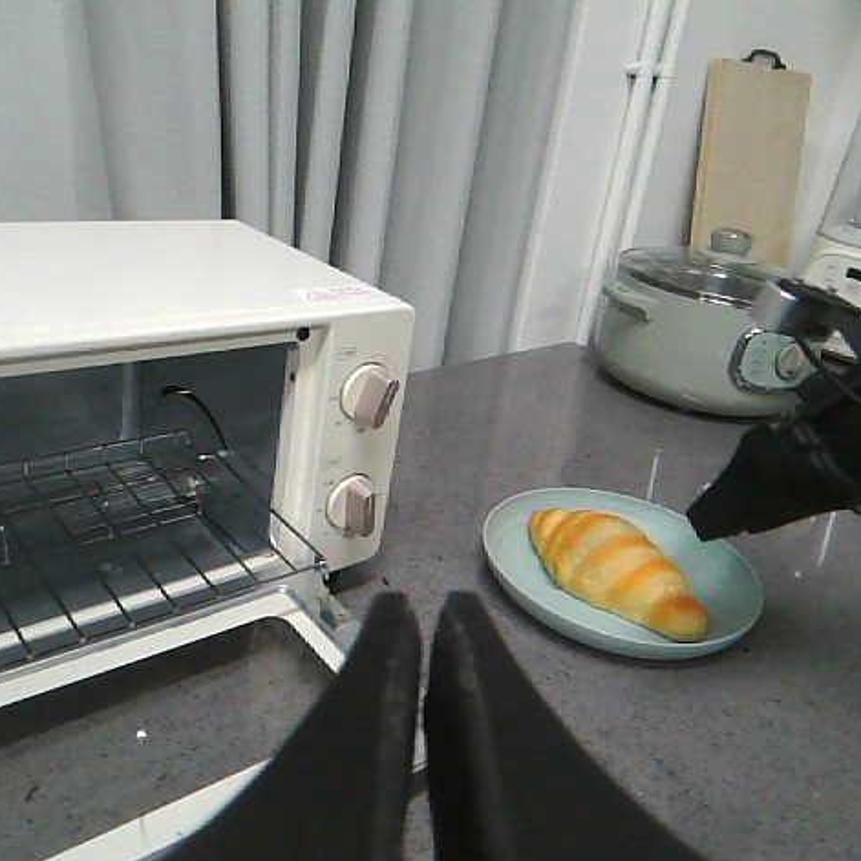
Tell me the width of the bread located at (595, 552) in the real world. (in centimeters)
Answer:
Maybe 6.0 centimeters.
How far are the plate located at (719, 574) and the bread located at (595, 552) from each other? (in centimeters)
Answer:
12.2 centimeters or so.
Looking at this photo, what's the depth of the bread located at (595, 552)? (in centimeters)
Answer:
Close to 62.6 centimeters.
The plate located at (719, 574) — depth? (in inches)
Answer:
About 26.9 inches from the camera.
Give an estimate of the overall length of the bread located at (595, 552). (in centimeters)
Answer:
I'd say 14.3 centimeters.
